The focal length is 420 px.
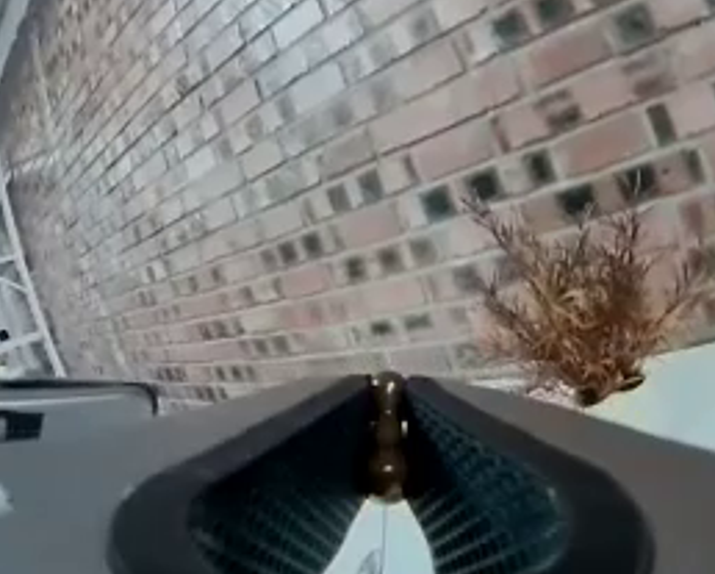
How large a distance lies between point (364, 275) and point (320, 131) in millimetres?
252

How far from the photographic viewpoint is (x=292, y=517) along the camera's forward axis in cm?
8.6

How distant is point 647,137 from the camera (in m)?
0.40

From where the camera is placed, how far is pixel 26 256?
200.3 cm

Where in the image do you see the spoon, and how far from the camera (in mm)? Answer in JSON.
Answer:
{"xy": [386, 439], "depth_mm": 116}

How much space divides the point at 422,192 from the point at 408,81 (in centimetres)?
16.3

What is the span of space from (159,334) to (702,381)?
4.196ft

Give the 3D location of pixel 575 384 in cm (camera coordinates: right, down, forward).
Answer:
(19.5, 9.6, 36.2)

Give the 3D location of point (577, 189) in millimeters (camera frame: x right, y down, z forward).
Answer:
(274, -111, 468)

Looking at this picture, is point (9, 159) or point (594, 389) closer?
point (594, 389)

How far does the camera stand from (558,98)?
43.7cm

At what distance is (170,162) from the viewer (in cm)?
92.2

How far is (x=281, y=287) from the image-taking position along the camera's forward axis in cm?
83.7

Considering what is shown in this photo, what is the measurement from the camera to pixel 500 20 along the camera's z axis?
17.07 inches

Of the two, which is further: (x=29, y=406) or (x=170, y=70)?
(x=170, y=70)

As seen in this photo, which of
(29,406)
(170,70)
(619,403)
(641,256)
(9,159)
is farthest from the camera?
(9,159)

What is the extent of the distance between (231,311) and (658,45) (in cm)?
93.7

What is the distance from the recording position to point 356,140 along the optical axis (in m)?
0.62
